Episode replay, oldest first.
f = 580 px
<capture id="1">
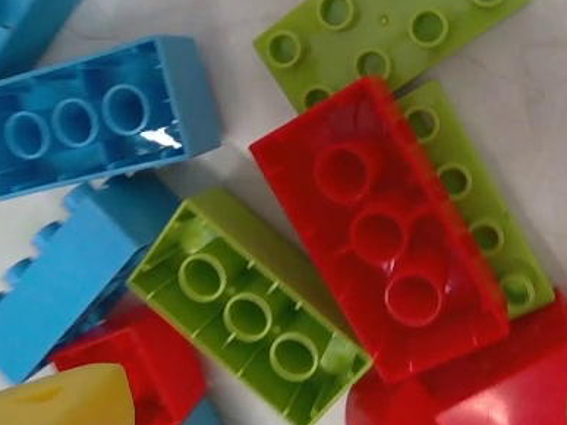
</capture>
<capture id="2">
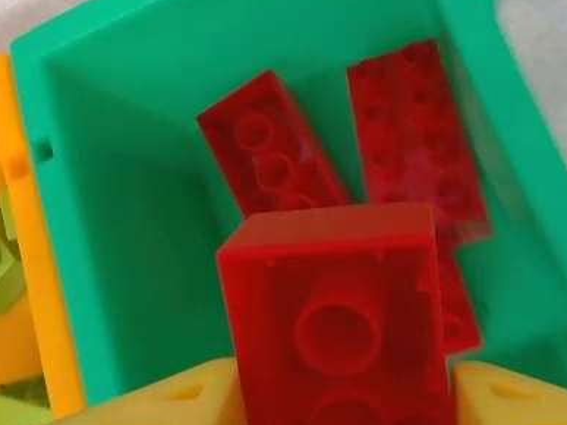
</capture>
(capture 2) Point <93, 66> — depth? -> 0.168 m
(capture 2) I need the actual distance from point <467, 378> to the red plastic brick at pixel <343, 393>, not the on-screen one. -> 0.019 m
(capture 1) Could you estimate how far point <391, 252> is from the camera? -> 0.128 m
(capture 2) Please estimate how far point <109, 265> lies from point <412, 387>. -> 0.091 m
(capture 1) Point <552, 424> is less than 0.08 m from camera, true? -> Nope
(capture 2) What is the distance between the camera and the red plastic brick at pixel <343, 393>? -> 0.088 m
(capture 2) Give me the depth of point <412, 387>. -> 0.086 m
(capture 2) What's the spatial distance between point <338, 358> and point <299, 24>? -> 0.119 m
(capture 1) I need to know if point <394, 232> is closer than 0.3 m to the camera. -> Yep
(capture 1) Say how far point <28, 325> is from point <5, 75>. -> 0.072 m
